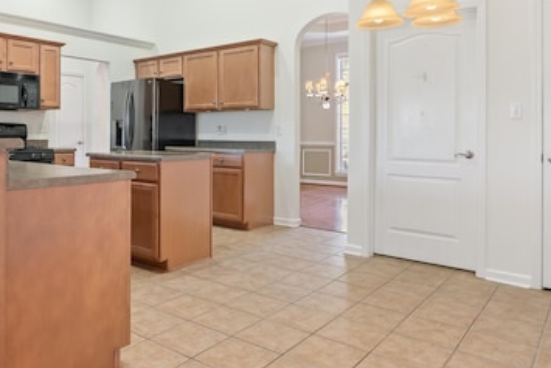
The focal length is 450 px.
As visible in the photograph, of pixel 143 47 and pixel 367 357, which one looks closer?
pixel 367 357

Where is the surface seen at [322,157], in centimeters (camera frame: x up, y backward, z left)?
(64, -1044, -98)

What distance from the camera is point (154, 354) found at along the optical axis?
2313mm

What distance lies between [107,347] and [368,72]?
3.21m

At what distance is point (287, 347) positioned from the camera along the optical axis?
250cm

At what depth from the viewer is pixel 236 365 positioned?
7.43 feet

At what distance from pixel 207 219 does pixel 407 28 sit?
2.42 meters

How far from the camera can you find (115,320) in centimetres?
206

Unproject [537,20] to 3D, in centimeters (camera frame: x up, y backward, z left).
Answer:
(121, -352, -187)

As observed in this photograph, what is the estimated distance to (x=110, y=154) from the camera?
3.79m

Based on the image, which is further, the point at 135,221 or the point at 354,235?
the point at 354,235

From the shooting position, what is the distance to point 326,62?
1009 centimetres

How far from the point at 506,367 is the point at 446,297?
3.16ft

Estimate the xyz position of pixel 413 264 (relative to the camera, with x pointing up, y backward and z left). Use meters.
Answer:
(-0.65, -4.19, -1.13)

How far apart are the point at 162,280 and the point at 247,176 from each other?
2.12 metres

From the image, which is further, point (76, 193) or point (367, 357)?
point (367, 357)

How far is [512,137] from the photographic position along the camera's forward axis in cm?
372

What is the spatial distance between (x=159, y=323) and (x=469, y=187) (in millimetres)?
2673

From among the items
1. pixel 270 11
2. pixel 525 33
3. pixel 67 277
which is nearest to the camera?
pixel 67 277

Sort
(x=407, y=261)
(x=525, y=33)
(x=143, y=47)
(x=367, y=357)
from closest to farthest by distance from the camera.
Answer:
(x=367, y=357), (x=525, y=33), (x=407, y=261), (x=143, y=47)

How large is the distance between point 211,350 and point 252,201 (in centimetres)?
309

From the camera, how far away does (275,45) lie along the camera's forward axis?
5490 millimetres

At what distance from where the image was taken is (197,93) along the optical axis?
5.84 m
